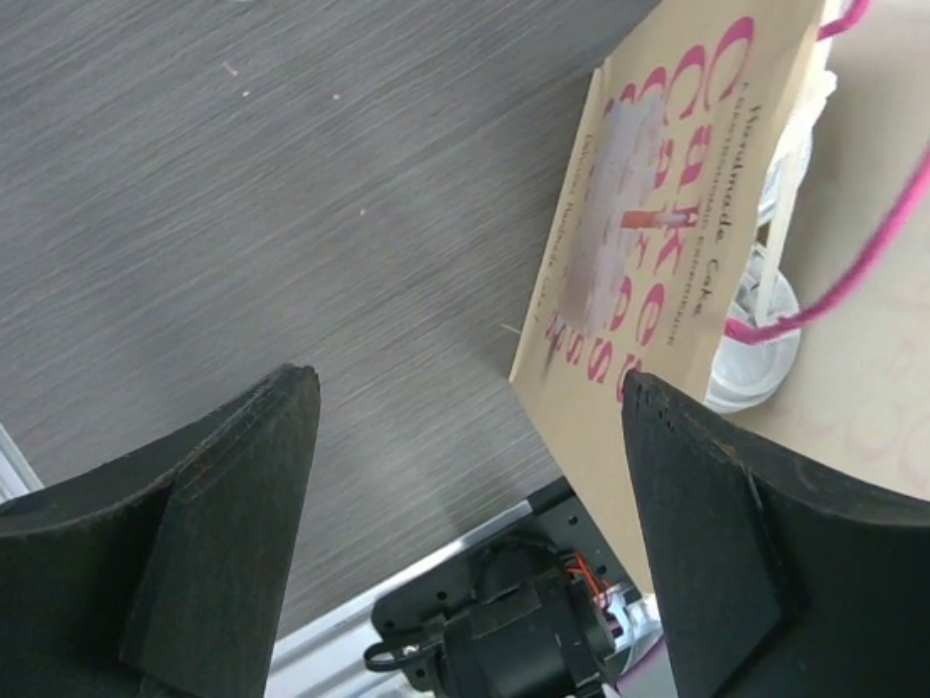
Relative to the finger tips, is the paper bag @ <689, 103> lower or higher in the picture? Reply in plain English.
In the picture, the paper bag @ <689, 103> appears higher than the finger tips.
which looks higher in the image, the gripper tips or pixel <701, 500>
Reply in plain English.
The gripper tips are higher in the image.
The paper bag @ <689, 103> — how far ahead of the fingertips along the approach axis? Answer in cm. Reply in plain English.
The gripper's remaining advance to be level with the paper bag @ <689, 103> is 11.9 cm.
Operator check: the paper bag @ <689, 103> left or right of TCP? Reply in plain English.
Relative to the gripper, the paper bag @ <689, 103> is on the right.
